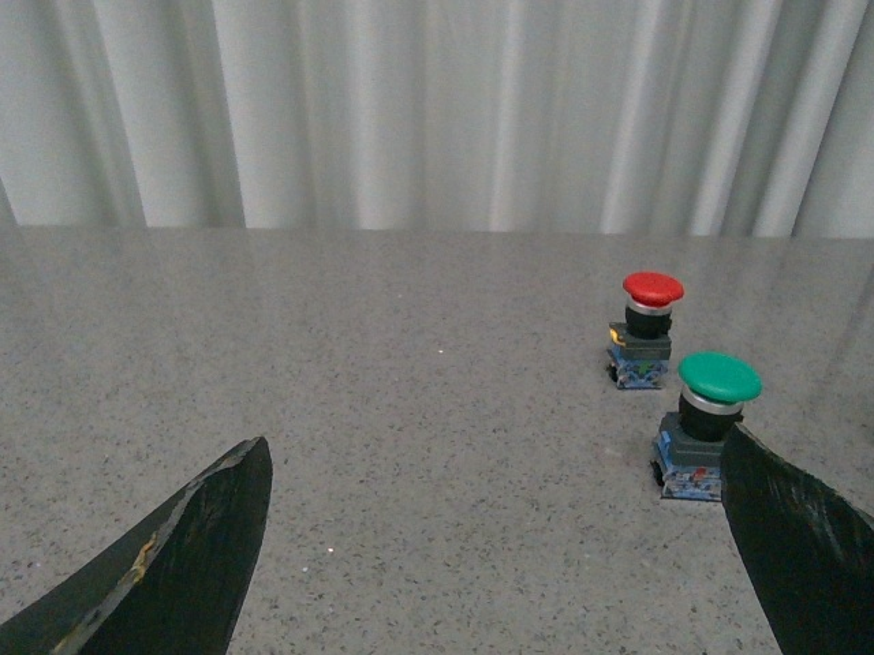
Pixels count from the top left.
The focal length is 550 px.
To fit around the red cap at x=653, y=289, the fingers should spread 3.6 centimeters.
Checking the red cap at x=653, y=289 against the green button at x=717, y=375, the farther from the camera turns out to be the red cap.
